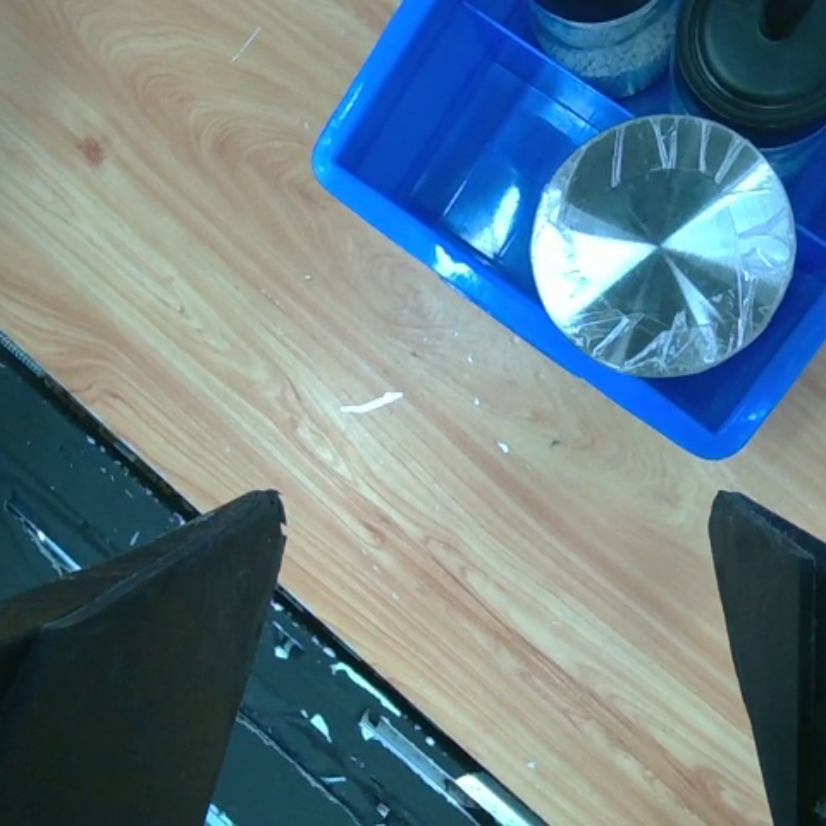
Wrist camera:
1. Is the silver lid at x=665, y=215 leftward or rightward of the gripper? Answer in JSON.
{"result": "right"}
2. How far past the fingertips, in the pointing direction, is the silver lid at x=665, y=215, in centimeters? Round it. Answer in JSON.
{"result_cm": 8}
